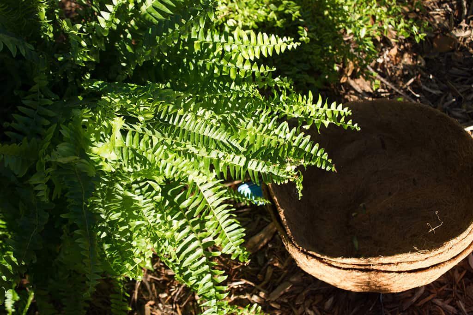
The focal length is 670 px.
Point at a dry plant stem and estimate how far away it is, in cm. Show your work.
Location: (390, 84)
Edge pixels: (366, 66), (415, 102)
Size in the image = √((415 - 366)² + (102 - 66)²) = 61 px
Physical size ≈ 10.9 cm
Depth = focal length · physical size / size in the image = 670 · 10.9 / 61 = 119.7 cm
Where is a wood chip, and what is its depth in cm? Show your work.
Location: (261, 238)
Edge pixels: (248, 251), (275, 225)
Size in the image = √((275 - 248)² + (251 - 225)²) = 37 px
Physical size ≈ 6.1 cm
Depth = focal length · physical size / size in the image = 670 · 6.1 / 37 = 110.5 cm
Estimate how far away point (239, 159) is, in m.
0.857
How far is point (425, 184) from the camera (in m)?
1.086
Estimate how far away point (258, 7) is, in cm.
107.1
